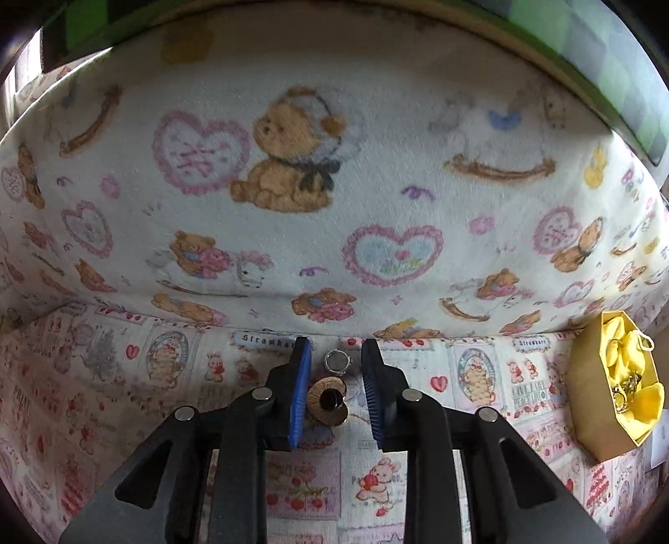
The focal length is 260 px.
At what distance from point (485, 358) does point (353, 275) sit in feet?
0.340

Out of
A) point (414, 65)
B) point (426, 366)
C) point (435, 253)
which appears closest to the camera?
point (414, 65)

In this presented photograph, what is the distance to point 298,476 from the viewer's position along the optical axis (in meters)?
0.087

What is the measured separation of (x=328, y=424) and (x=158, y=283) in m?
0.102

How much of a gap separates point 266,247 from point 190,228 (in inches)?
1.10

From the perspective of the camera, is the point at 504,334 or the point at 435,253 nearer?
the point at 435,253

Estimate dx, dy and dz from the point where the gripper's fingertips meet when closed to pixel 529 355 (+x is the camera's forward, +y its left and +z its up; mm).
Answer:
(2, -134, -17)

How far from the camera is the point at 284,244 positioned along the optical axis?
84 mm

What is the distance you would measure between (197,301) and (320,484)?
0.101 m

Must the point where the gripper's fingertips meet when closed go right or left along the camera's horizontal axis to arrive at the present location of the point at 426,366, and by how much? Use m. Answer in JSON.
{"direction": "right", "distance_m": 0.051}

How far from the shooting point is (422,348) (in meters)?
0.134

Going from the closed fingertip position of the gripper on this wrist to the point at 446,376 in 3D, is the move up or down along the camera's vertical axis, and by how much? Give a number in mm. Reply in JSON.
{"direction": "down", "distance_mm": 19}

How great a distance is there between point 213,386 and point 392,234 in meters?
0.105

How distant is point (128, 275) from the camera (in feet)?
0.307

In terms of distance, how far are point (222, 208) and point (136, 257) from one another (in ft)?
0.172

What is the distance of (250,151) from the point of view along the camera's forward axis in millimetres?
57

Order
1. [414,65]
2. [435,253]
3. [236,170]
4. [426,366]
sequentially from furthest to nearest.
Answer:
[426,366] → [435,253] → [236,170] → [414,65]

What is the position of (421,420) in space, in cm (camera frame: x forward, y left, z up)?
(6.4, -2.6, -4.1)

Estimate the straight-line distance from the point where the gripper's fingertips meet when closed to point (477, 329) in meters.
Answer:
0.087

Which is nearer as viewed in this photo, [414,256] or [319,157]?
[319,157]

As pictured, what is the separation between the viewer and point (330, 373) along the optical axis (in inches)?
4.77

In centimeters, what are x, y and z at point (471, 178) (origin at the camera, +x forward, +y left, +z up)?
(6.3, -4.1, 3.0)

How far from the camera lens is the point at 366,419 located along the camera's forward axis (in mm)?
108

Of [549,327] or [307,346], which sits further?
[549,327]

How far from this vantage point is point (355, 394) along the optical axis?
116 millimetres

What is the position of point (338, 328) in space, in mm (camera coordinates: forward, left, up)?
(130, -3, -25)

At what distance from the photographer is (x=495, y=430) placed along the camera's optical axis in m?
0.055
